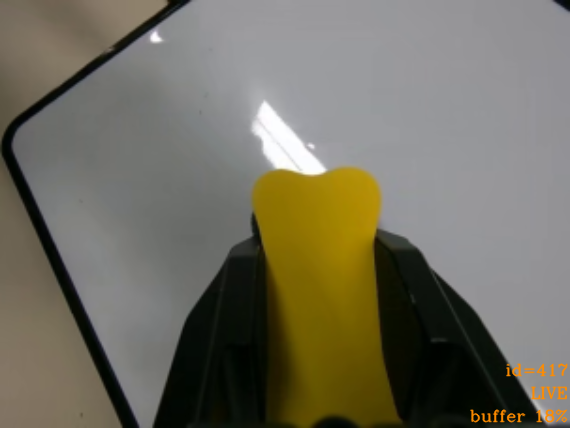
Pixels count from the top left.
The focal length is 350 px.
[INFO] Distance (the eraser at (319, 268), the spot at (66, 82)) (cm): 12.3
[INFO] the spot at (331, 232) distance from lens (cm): 9.1
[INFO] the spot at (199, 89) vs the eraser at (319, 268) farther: spot at (199, 89)
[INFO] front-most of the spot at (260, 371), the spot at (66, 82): spot at (260, 371)
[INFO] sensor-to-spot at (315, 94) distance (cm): 12.3
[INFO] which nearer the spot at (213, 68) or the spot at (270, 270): spot at (270, 270)
